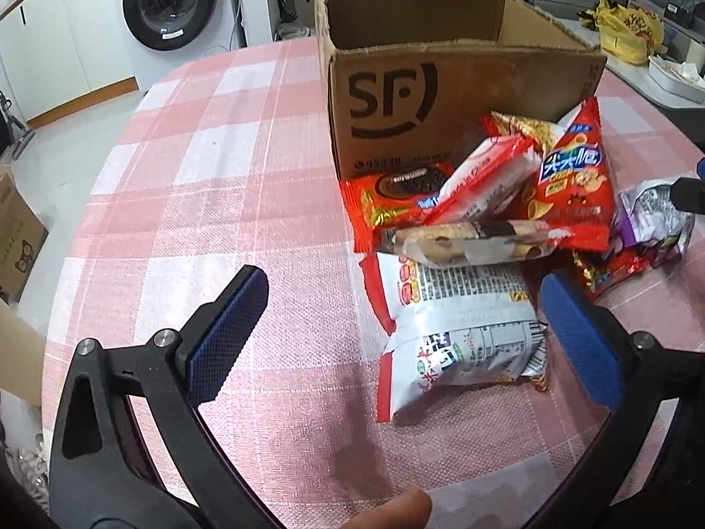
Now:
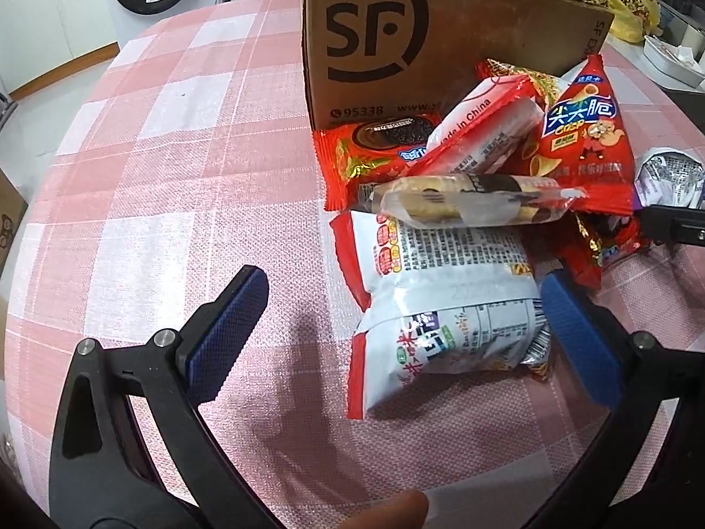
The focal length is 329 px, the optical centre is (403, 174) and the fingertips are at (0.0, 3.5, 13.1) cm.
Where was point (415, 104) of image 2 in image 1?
[429, 155]
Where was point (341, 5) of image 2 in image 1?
[360, 73]
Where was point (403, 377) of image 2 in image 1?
[423, 385]
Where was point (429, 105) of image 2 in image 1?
[441, 155]
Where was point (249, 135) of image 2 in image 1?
[281, 183]
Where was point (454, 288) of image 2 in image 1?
[462, 313]
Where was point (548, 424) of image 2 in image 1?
[549, 429]
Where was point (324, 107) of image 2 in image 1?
[349, 160]
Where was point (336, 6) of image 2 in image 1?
[356, 74]
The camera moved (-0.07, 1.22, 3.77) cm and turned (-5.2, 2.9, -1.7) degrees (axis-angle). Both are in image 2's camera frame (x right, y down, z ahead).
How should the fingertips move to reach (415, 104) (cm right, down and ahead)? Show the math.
In image 1: (429, 155)
Lens distortion: small
With the camera's turn undone = (429, 155) rotated by (5.2, -2.9, 1.7) degrees = (413, 125)
Disparity in y = 125 - 104 = 21 px
Pixels from centre = 125 - 174 = -49 px
Depth = (focal length * move down - pixels from centre * move ahead) / disparity = (329 * 1.22 - (-49) * 3.77) / 21 = (401.38 - (-184.73)) / 21 = 586.11 / 21 = 27.9 cm
Right of the camera = (x - centre x) * depth / focal length = (415 - 403) * 27.9 / 329 = 1.0 cm
Down from the camera = (y - centre y) * depth / focal length = (104 - 174) * 27.9 / 329 = -5.9 cm
From the fingertips = (right, down, depth) - fingertips = (1.0, -5.9, 27.9) - (0.0, 3.5, 13.1) = (1.0, -9.4, 14.8) cm
Between the fingers? no
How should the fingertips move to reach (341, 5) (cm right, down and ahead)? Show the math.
In image 1: (360, 73)
Lens distortion: too large to triangulate
Estimated depth ≈ 19.5 cm
Right of the camera ≈ -4.2 cm
Down from the camera ≈ -11.3 cm
From the fingertips = (right, down, depth) - fingertips = (-4.2, -11.3, 19.5) - (0.0, 3.5, 13.1) = (-4.2, -14.8, 6.4) cm
Between the fingers? no
